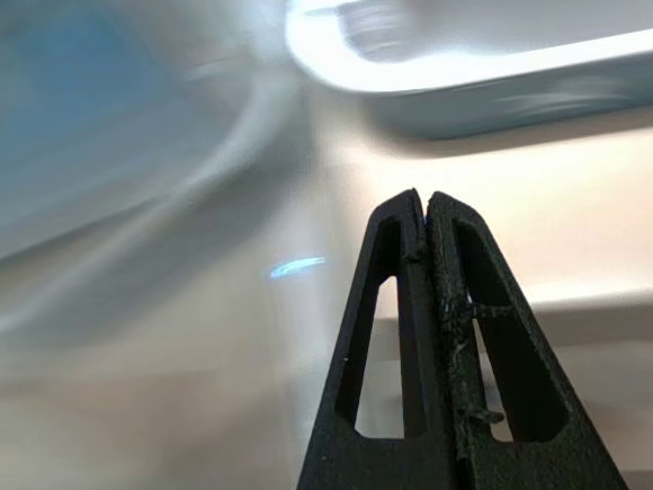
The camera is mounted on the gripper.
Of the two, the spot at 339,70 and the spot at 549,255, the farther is the spot at 339,70.
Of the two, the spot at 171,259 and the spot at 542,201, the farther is the spot at 171,259.
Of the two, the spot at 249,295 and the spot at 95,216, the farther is the spot at 95,216.
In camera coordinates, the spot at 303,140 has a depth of 570 millimetres.
